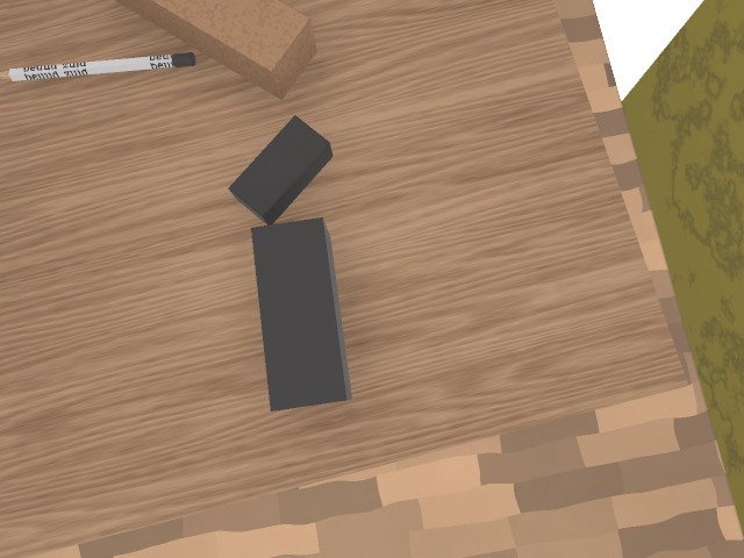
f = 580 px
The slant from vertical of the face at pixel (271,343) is 90 deg.
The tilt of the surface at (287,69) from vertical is 0 deg.
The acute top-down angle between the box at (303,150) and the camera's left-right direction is 50 deg.
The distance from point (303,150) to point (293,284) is 9.5 centimeters.
